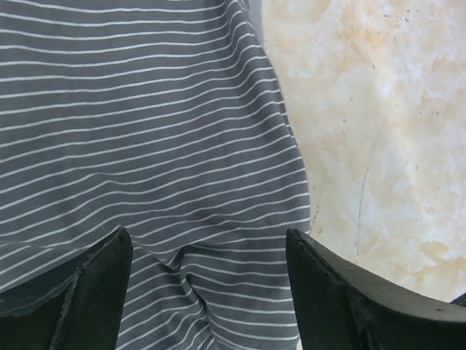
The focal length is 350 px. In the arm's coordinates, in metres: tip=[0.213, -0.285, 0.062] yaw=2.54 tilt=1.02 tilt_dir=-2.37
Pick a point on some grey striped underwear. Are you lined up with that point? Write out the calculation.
Grey striped underwear: at (70, 118)
Spot straight below the gripper: (184, 238)
Gap right in the image ≈ -0.060 m
Gap up in the image ≈ 0.062 m
Image right, in the arm's axes = (cos(yaw), sin(yaw)) = (cos(2.54), sin(2.54)) = (-0.824, 0.566)
Image up, in the arm's axes = (-sin(yaw), cos(yaw)) = (-0.566, -0.824)
Move = gap right * image right + gap up * image up = -0.060 * (-0.824, 0.566) + 0.062 * (-0.566, -0.824) = (0.014, -0.085) m
New position = tip + move = (0.213, -0.285) + (0.014, -0.085) = (0.227, -0.370) m
Length of the move = sqrt(0.014^2 + (-0.085)^2) = 0.086 m
Lined up (within 0.02 m)? 0.086 >= 0.02, so no
